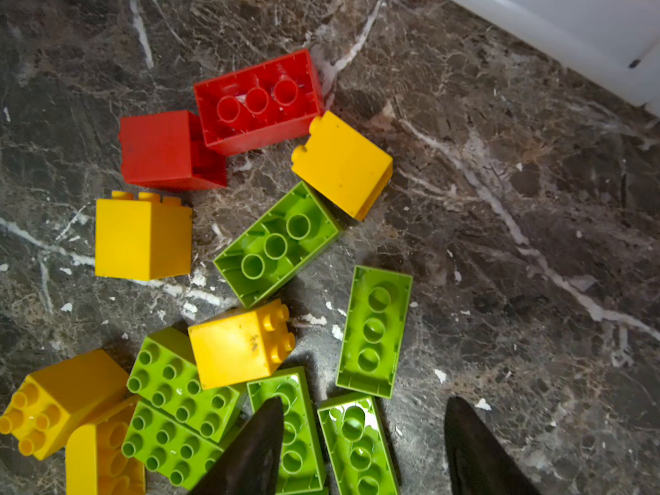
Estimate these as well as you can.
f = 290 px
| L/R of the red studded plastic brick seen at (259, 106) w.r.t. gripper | left |
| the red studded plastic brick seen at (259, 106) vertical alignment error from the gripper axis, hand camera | 8.3 centimeters up |
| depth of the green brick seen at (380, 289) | 15.6 centimeters |
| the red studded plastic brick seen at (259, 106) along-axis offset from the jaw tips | 10.6 centimeters |
